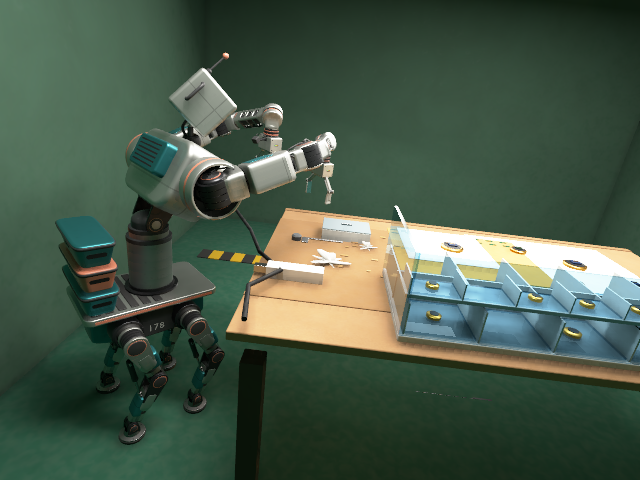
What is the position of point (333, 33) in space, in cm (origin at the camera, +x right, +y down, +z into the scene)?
(11.9, -181.9, 339.4)

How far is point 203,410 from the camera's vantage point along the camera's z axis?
1682 millimetres

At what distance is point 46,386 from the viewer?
171.2 cm

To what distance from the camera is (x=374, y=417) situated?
1750 mm

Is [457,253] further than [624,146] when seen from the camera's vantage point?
No

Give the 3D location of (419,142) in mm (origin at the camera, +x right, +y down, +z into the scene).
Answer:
(951, -932, 3682)

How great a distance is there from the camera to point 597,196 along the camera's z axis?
3.770 meters

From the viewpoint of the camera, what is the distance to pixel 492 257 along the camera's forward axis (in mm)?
1767

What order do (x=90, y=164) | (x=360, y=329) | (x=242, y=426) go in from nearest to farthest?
(x=360, y=329), (x=242, y=426), (x=90, y=164)

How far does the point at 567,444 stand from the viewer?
172.6 centimetres

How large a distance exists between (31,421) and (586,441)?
2.383m

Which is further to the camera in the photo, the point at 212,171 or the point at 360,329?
the point at 212,171

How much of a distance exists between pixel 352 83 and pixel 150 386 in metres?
3.024

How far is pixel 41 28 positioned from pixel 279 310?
5.197ft

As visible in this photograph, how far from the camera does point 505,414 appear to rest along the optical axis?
185.6 centimetres

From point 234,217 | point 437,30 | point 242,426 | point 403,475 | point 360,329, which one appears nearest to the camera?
point 360,329

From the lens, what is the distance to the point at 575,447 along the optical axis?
1.715 metres

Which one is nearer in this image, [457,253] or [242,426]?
[242,426]

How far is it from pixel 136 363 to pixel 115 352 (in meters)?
0.425

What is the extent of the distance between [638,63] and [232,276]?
389.4 cm

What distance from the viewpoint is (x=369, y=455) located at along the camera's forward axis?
156.2cm

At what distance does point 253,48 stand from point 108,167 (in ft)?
6.281

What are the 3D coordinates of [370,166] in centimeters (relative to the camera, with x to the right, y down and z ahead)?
(49.7, -72.3, 378.8)
